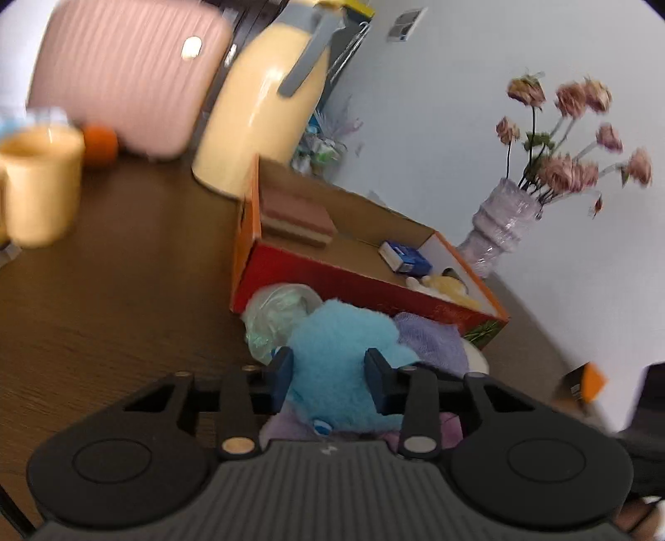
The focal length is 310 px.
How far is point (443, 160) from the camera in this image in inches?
47.80

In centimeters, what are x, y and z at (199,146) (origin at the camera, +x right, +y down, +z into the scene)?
(-19.0, -19.1, 39.5)

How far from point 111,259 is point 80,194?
0.400 ft

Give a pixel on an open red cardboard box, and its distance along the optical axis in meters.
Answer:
(332, 274), 0.236 meters

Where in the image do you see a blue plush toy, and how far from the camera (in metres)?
(336,358), 0.146 metres

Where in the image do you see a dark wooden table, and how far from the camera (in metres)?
(116, 291), 0.196 metres

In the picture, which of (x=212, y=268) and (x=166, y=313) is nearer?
(x=166, y=313)

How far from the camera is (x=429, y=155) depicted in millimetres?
1290

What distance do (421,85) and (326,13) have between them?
146.5 cm

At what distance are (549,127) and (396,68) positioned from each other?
4.345 ft

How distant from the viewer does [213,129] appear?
1.212 ft

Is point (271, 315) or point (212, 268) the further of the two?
point (212, 268)

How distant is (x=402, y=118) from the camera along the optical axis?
1.537m

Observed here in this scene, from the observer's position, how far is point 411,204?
52.94 inches

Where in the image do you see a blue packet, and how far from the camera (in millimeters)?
(405, 256), 463 millimeters

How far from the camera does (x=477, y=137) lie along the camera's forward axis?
105.2 cm

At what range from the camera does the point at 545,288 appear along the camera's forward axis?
0.713 metres

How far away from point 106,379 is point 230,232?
226 mm

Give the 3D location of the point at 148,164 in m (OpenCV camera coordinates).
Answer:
(-0.262, -0.163, 0.369)

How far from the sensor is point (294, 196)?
1.378 ft

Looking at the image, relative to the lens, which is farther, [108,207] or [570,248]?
[570,248]
